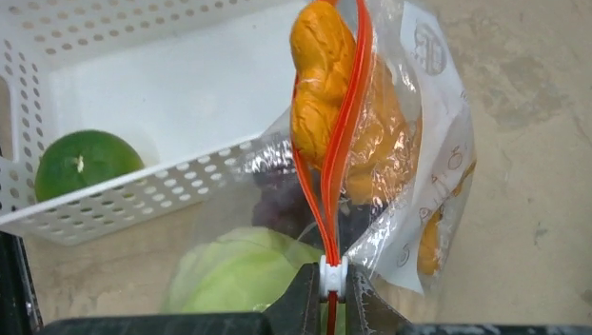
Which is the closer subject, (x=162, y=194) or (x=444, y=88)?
(x=444, y=88)

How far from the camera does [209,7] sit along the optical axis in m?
0.424

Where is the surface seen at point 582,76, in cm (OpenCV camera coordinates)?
(28.1, -9.0, 37.7)

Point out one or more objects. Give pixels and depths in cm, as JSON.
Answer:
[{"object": "zipper", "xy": [340, 120], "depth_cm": 15.1}]

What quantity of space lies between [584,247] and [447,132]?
0.226m

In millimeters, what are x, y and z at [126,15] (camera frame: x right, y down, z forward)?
(-159, -143, 408)

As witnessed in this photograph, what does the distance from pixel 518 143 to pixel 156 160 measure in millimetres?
322

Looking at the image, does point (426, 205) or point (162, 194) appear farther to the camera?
point (162, 194)

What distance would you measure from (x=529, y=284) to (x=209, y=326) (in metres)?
0.331

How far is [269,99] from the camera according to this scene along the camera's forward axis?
1.296 feet

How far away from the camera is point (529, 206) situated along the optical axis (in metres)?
0.325

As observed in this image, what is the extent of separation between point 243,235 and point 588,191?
30.6 cm

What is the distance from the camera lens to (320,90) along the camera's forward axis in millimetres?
153

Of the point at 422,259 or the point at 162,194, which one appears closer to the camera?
the point at 422,259

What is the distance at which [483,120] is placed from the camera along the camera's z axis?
36.6cm

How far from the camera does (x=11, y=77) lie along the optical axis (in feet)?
1.214

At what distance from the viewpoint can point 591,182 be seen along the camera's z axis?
0.328 metres

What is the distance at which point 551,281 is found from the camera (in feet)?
0.976
